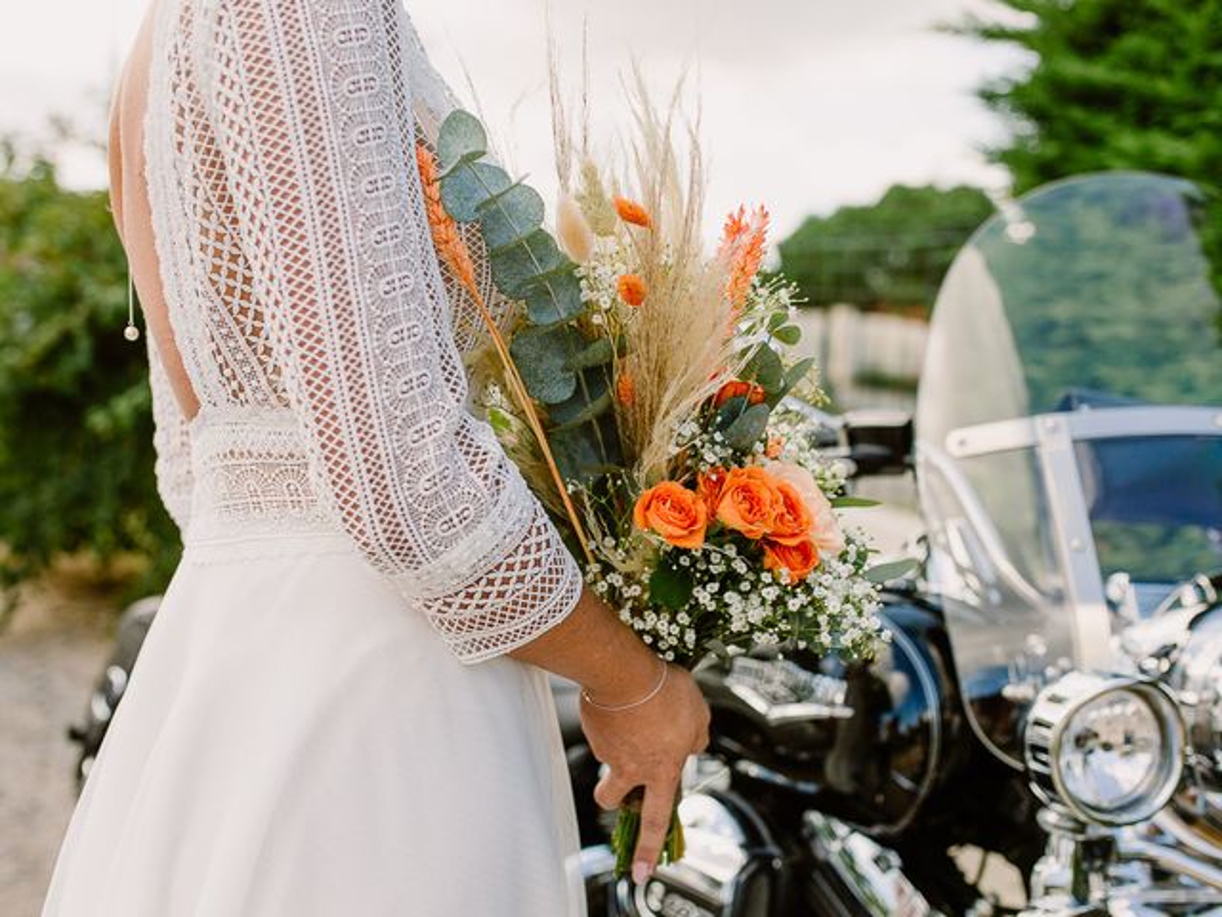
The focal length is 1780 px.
The silver bracelet at [632, 703] lies at roughly one hundred thirty-three centimetres from the camera.
Of the spot at [403, 484] and the chrome headlight housing at [1104, 747], the shallower in depth is the spot at [403, 484].
Looking at the spot at [980, 621] and the bridal bouquet at [653, 400], the one further back is the spot at [980, 621].
The chrome headlight housing at [1104, 747] lies at a distance from the bridal bouquet at [653, 400] of about fifty centimetres.
The camera sees the spot at [424, 354] at a depth of one hundred twenty-three centimetres.
Measured from the camera, the spot at [485, 535] is one hundred twenty-four centimetres away.
The segment joining the silver bracelet at [632, 703] and the spot at [980, 621] has a length of forty-seven centimetres.
